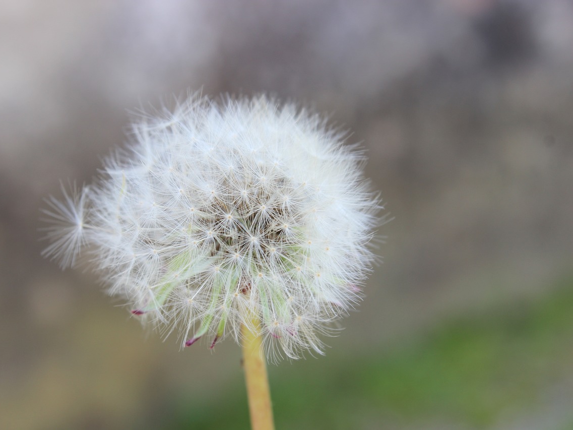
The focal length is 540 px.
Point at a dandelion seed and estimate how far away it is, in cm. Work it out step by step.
Pixel: (227, 223)
Edges: (46, 212), (371, 233)
Size in pixels = sqrt((371 - 46)**2 + (233 - 212)**2) = 326 px
Actual size ~ 4.7 cm
Distance = focal length * actual size / size in pixels = 540 * 4.7 / 326 = 7.8 cm
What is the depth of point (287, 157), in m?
0.08
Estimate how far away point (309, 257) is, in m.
0.08
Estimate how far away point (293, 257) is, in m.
0.08
